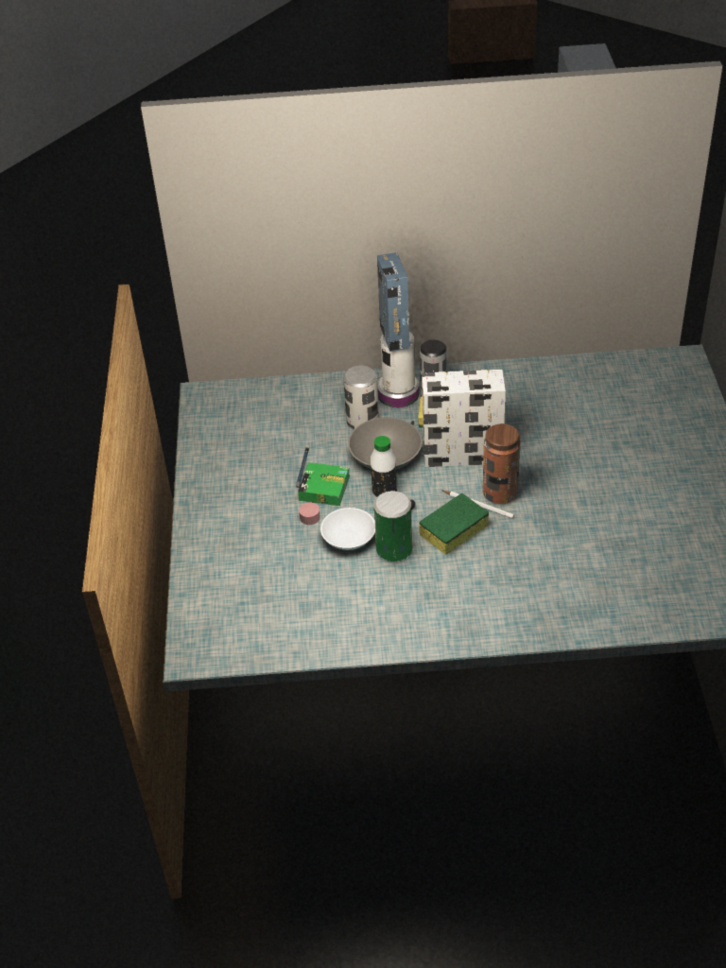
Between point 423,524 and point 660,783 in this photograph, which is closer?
point 423,524

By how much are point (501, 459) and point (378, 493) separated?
0.24 m

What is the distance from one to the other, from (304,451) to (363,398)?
156 millimetres

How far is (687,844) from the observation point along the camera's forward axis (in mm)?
2746

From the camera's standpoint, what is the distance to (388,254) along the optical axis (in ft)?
8.29

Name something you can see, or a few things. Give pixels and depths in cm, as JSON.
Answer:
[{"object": "cap", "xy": [309, 513], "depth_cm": 246.9}, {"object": "bottle", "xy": [383, 467], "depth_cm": 244.2}]

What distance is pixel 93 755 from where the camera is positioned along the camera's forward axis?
2968 mm

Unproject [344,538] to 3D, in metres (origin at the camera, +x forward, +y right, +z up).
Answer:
(2.444, -0.034, -0.100)

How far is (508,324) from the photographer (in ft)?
9.84

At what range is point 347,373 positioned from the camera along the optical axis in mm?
2599

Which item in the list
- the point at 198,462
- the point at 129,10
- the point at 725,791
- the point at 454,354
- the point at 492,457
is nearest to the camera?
the point at 492,457

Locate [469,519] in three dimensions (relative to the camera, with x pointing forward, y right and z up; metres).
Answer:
(2.422, 0.194, -0.065)

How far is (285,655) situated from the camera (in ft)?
7.41

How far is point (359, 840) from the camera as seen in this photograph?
278.6 cm

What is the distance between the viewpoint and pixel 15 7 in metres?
4.55

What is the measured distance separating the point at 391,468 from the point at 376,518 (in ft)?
0.47

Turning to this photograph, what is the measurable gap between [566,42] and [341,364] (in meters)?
2.85

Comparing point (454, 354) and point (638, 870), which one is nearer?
point (638, 870)
